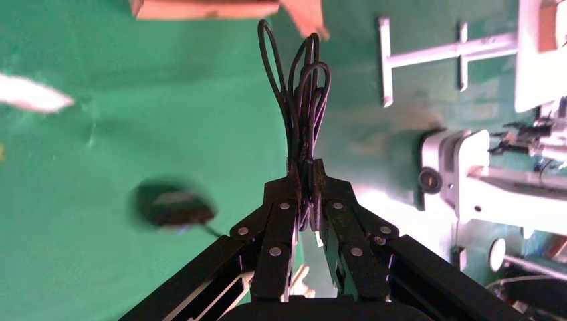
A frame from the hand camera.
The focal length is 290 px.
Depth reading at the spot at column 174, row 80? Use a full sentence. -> The z-distance from the camera to the spot at column 174, row 80 is 37.3 centimetres.
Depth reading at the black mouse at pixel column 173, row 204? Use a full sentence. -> The z-distance from the camera to the black mouse at pixel column 173, row 204 is 38.9 centimetres.
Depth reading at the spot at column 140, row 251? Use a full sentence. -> The z-distance from the camera to the spot at column 140, row 251 is 37.3 centimetres.
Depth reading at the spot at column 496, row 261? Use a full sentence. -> The z-distance from the camera to the spot at column 496, row 261 is 103.6 centimetres.
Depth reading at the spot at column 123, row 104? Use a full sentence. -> The z-distance from the camera to the spot at column 123, row 104 is 34.5 centimetres.
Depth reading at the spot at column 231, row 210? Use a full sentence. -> The z-distance from the camera to the spot at column 231, row 210 is 43.7 centimetres.
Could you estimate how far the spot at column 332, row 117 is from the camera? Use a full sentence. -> The spot at column 332, row 117 is at a depth of 52.4 centimetres.
